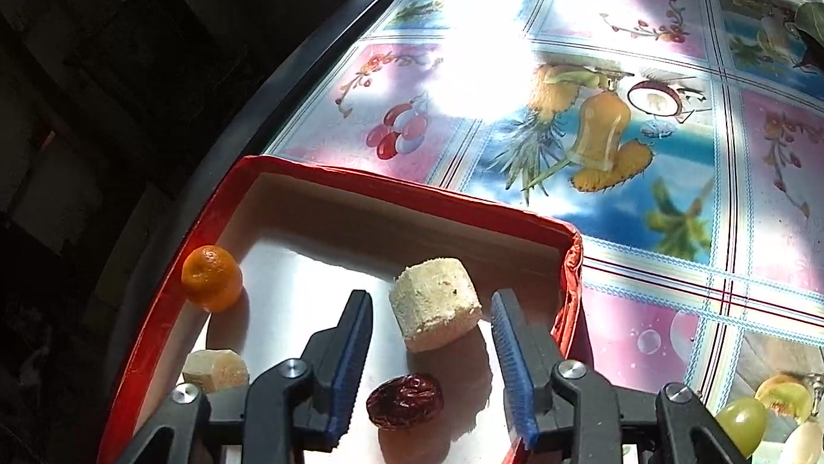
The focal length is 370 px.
The true width of the round chunk is 0.030 m.
The camera is separated from the round chunk by 0.119 m.
By my estimate, the patterned tablecloth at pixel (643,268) is 0.132 m from the camera.
